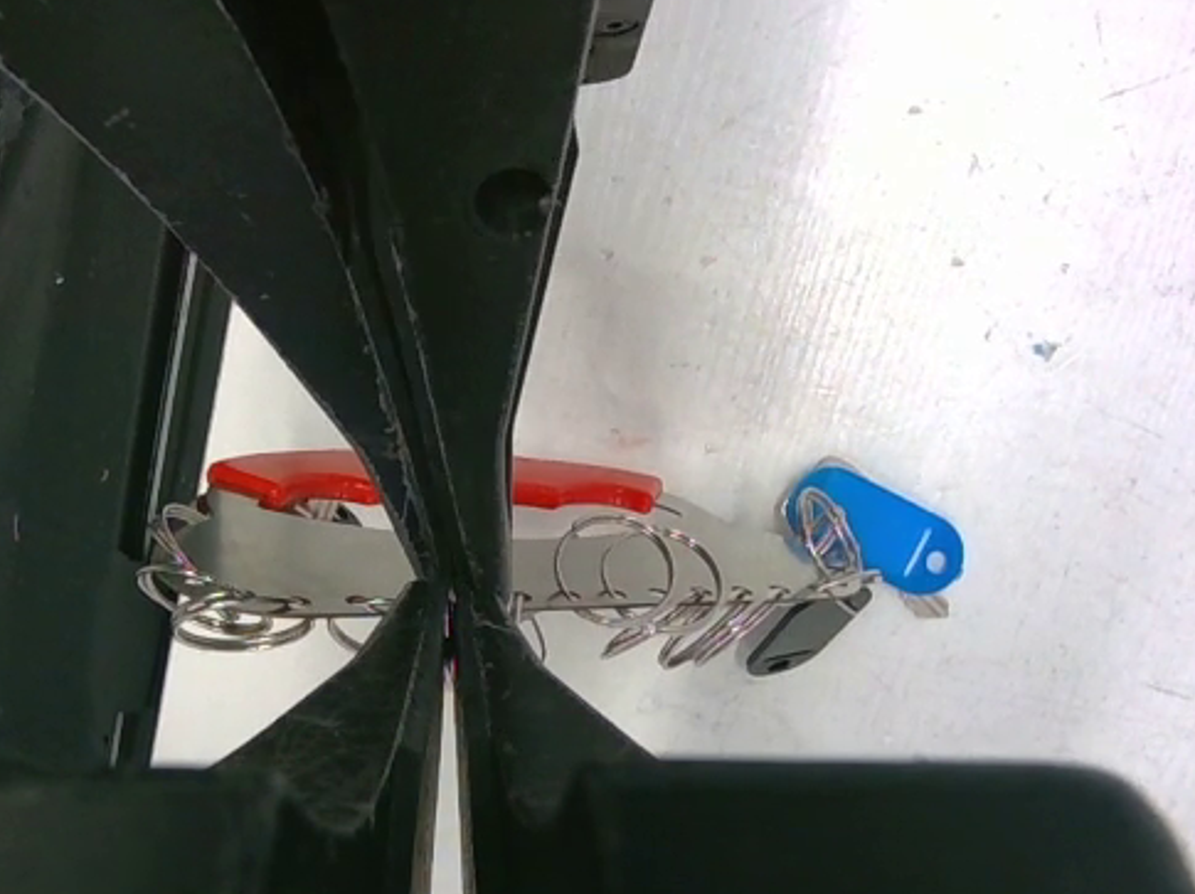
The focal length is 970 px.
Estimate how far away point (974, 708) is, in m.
0.264
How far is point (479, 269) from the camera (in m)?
0.105
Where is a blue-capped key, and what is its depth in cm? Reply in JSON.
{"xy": [907, 543], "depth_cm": 25.1}
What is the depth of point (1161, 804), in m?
0.257
